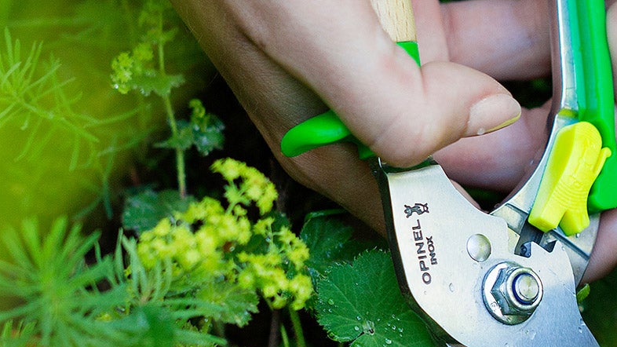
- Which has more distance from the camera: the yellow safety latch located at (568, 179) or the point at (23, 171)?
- the point at (23, 171)
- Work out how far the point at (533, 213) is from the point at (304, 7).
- 8 cm
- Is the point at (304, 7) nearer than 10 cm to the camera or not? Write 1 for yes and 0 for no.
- 0
